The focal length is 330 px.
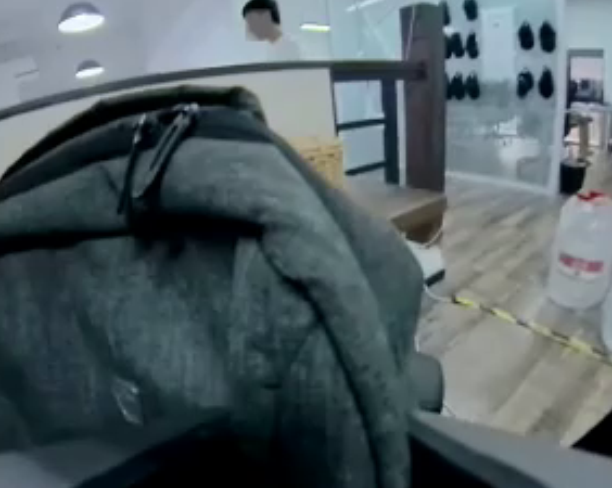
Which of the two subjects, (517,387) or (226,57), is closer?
(517,387)

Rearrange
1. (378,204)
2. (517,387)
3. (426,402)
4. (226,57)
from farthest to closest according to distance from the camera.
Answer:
1. (226,57)
2. (517,387)
3. (378,204)
4. (426,402)

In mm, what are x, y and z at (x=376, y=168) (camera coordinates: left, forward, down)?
(-296, 1339, -321)

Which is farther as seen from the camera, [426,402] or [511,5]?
[511,5]

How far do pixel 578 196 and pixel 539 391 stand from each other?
833 mm

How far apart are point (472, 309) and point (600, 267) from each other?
1.973ft

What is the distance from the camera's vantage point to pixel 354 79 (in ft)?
3.68

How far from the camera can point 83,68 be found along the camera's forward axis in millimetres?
4608

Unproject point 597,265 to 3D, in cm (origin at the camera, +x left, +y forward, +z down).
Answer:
(-124.4, 110.9, 9.3)

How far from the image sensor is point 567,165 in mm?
2535

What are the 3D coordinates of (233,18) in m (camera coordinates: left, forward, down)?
(0.752, 2.908, -2.280)

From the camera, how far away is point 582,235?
1.12m

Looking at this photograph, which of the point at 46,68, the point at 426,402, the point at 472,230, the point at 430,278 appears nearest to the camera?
the point at 426,402

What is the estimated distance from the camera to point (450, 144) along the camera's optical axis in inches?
133.76

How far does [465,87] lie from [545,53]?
883 mm

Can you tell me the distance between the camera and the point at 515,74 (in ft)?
8.17

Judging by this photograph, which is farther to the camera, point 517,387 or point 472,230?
point 472,230

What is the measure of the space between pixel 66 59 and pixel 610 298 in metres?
7.04

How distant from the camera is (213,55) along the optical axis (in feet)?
11.22

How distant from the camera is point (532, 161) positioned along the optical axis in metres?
2.70

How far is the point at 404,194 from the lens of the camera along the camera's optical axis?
502 mm

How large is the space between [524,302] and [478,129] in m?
2.38

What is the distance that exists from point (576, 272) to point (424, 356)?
1.35 meters
